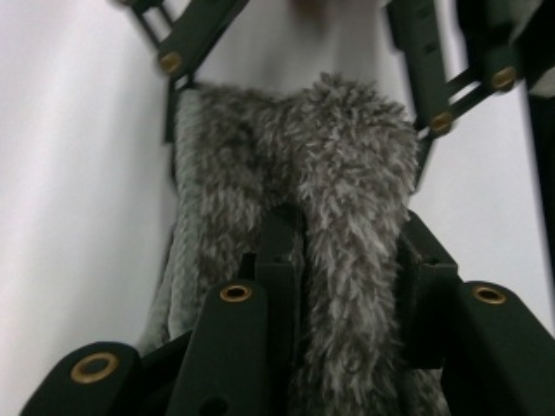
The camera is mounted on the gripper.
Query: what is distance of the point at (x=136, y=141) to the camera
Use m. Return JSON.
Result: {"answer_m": 0.161}
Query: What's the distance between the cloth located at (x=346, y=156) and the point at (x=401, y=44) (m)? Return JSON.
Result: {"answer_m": 0.053}
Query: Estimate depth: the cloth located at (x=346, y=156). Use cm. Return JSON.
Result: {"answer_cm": 8.2}
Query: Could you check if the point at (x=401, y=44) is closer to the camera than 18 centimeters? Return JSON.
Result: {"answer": true}
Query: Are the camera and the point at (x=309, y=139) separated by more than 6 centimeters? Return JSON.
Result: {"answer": true}
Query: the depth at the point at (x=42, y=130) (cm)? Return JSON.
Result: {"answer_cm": 16.0}
